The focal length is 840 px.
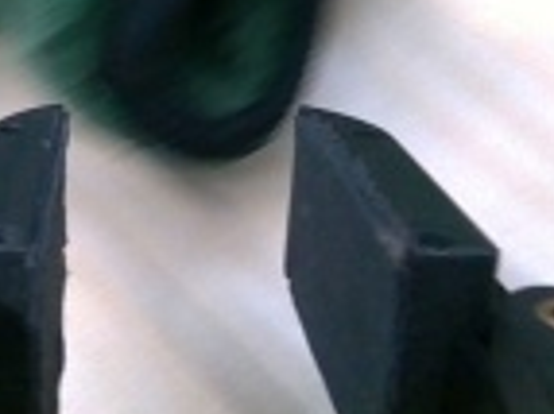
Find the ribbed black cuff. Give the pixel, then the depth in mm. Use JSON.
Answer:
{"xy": [218, 1], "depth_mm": 139}

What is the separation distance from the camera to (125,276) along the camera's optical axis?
0.148 meters

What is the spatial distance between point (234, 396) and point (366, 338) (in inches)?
2.46

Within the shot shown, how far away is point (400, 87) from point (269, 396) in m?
0.062

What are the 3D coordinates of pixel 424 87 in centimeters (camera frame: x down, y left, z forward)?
(-2.3, -2.6, 16.3)

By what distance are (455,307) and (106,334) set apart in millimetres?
81

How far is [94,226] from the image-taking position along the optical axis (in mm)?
152

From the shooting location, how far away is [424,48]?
166 mm

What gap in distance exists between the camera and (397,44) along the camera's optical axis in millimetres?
166

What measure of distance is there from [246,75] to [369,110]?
2.9 centimetres

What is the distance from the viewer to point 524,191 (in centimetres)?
15.6

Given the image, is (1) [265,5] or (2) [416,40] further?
(2) [416,40]

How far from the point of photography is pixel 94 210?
0.153 metres

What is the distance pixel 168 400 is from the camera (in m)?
0.141

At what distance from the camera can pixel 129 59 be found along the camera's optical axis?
0.414 feet

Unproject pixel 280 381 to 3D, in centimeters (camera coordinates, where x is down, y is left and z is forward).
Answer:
(2.8, 0.0, 14.3)
